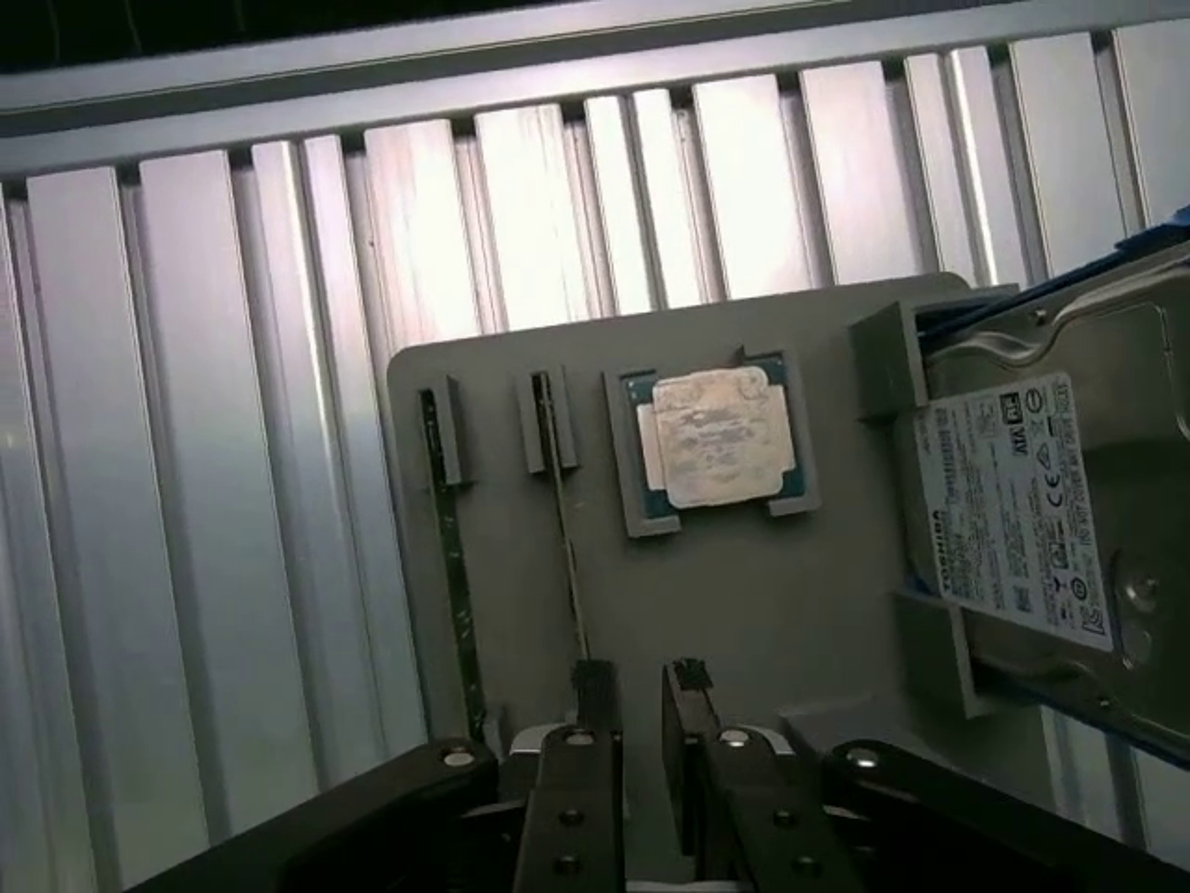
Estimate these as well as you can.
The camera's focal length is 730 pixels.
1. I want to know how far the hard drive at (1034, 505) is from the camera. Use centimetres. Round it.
18
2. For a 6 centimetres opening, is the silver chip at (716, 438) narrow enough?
yes
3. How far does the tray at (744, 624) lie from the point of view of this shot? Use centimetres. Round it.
25
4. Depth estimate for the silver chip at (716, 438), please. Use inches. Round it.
9
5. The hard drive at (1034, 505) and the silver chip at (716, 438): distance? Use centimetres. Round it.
9
